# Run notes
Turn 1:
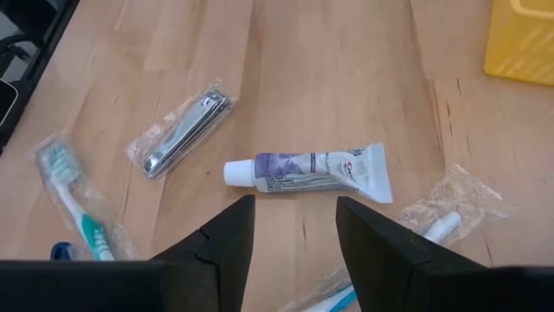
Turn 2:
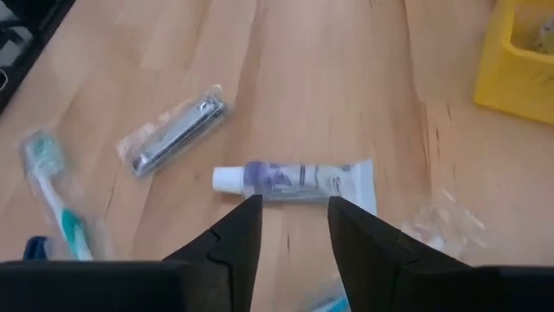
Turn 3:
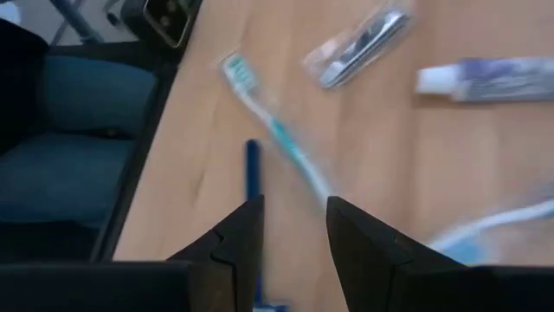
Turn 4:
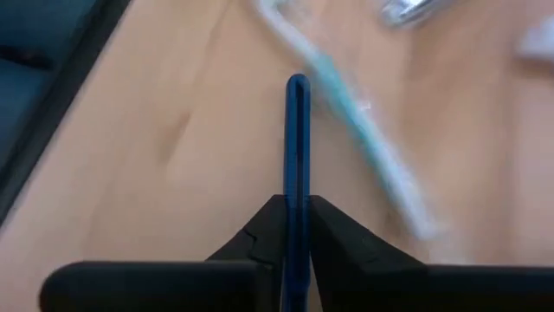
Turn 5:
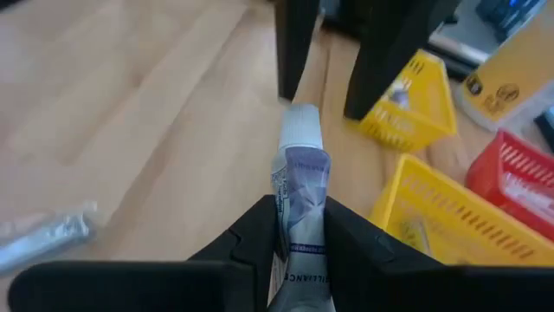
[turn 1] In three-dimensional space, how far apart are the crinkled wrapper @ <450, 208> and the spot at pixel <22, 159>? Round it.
0.31 m
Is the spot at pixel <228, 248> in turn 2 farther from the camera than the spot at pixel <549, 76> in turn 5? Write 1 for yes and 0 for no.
0
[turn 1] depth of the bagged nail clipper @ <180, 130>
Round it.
0.20 m
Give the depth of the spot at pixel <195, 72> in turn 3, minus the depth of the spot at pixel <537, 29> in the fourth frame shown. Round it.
0.11 m
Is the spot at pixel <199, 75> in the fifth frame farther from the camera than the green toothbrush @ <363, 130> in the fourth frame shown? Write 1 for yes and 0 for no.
1
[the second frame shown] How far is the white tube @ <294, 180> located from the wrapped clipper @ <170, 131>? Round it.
0.10 m
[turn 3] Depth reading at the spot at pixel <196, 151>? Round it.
0.22 m
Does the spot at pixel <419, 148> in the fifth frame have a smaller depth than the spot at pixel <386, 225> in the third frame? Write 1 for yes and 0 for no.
0
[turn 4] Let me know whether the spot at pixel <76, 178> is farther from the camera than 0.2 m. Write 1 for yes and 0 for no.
0
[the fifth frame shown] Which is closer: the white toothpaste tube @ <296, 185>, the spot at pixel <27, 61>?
The white toothpaste tube @ <296, 185>
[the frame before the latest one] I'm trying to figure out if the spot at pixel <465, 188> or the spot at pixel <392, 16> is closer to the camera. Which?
The spot at pixel <465, 188>
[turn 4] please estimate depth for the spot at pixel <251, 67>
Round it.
0.14 m
